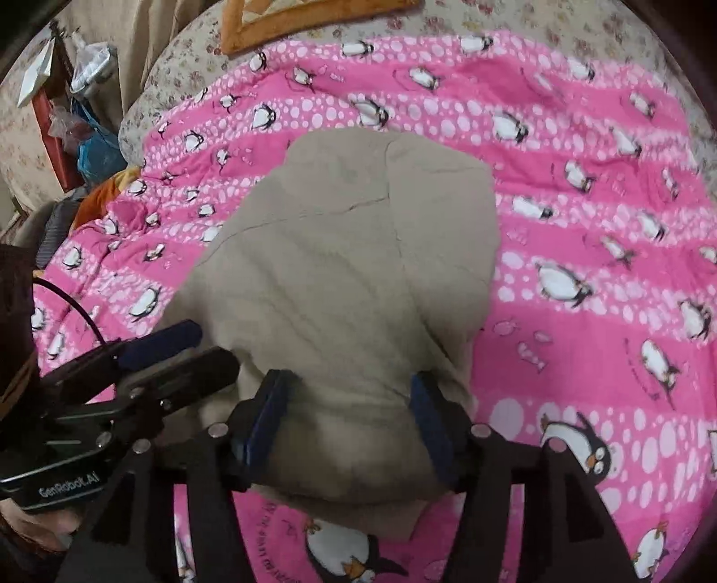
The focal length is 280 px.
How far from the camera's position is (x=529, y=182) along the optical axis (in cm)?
26.8

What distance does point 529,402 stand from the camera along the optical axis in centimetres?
11.8

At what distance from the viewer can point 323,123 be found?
34.0cm

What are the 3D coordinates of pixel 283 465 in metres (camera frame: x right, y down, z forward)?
(-0.025, 0.064, 0.095)

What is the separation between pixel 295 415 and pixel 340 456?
0.025 metres

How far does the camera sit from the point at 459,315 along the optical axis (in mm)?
103

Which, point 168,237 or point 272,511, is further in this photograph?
point 168,237

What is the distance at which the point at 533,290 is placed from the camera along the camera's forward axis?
0.171 metres

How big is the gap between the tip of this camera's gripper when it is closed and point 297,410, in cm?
3.1

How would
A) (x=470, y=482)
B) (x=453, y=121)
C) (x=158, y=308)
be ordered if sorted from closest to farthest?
(x=470, y=482) < (x=158, y=308) < (x=453, y=121)

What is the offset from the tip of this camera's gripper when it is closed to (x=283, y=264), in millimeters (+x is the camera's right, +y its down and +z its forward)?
(-33, -58, 6)

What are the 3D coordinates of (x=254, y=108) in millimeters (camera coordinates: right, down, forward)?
(-161, -346, 370)

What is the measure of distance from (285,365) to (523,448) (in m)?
0.100

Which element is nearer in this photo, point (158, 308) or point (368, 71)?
point (158, 308)

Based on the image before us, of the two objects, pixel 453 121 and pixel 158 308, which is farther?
pixel 453 121

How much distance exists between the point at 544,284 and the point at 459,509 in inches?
6.70

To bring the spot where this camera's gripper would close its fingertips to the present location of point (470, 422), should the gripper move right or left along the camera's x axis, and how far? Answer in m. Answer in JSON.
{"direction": "right", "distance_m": 0.038}

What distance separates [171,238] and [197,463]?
0.383m

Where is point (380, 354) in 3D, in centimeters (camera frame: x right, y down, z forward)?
(1.4, 2.0, 11.2)

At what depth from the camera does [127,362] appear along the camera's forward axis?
4.69 inches

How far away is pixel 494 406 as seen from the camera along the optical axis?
123 millimetres

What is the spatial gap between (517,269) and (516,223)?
87 millimetres

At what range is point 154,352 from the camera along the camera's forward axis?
0.430 feet

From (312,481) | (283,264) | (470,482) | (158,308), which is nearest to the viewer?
(470,482)

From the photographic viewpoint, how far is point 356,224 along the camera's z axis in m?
0.134

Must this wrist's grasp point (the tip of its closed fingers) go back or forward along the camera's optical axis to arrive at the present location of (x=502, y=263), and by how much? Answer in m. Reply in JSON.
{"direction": "forward", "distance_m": 0.069}

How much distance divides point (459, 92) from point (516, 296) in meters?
0.293
